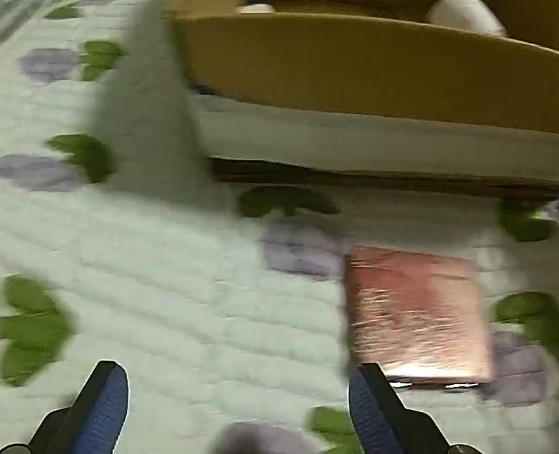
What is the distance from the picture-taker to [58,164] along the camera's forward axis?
0.654 feet

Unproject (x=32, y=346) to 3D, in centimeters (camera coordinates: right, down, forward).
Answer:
(-8.6, 4.1, 13.2)

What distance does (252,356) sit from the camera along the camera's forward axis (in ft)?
0.551

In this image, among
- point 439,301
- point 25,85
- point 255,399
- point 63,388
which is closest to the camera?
point 63,388

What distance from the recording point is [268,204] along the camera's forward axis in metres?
0.222

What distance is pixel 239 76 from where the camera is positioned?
166 millimetres

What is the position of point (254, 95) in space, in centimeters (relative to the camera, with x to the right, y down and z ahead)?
(-0.9, -5.4, 17.4)

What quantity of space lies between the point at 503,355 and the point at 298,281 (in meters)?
0.107

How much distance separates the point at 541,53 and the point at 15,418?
0.232 m

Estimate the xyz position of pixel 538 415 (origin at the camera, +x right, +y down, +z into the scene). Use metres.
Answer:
(0.121, 0.082, 0.161)

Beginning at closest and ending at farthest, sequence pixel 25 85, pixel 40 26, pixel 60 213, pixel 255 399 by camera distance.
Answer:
pixel 255 399 < pixel 60 213 < pixel 25 85 < pixel 40 26

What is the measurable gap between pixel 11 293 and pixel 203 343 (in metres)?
0.077

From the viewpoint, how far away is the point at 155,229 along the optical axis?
0.633 ft

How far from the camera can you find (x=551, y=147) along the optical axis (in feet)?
0.615

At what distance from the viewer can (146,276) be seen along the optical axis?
0.575 feet

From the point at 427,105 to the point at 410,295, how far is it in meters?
0.087

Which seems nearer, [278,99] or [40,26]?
[278,99]

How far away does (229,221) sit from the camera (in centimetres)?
21.0

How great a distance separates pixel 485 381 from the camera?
6.87 inches

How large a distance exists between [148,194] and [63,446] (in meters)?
0.148

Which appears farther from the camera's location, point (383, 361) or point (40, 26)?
point (40, 26)

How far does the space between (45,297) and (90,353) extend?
0.028 meters

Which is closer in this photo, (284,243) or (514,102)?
(514,102)
